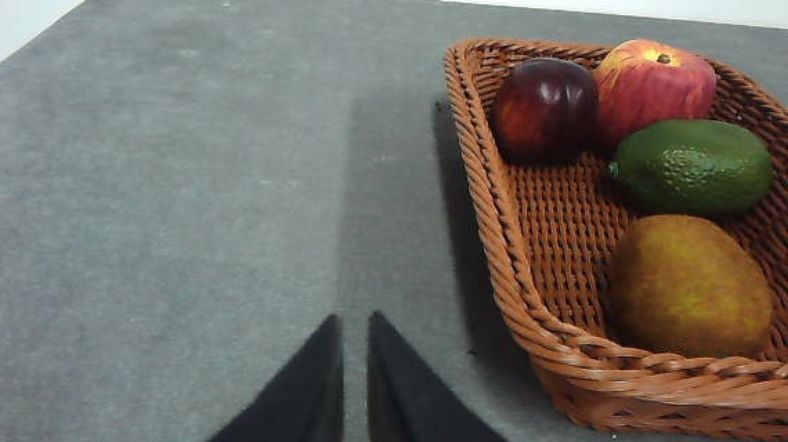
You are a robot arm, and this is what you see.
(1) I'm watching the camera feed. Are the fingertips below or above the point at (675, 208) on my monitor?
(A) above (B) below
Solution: (B) below
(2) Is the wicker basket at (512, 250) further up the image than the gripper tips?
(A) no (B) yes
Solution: (B) yes
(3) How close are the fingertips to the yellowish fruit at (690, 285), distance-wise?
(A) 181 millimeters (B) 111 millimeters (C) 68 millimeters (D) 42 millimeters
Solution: (A) 181 millimeters
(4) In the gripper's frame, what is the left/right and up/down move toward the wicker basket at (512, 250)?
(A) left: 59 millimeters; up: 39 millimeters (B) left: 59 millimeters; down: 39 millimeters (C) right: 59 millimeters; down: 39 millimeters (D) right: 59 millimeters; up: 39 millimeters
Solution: (C) right: 59 millimeters; down: 39 millimeters
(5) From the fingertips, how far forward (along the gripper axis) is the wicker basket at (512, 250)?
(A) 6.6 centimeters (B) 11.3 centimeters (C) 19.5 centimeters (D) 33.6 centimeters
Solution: (B) 11.3 centimeters
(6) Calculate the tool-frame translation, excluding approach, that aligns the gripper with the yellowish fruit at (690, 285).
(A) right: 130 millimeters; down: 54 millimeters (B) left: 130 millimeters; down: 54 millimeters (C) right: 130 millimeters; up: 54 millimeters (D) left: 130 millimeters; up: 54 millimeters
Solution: (A) right: 130 millimeters; down: 54 millimeters
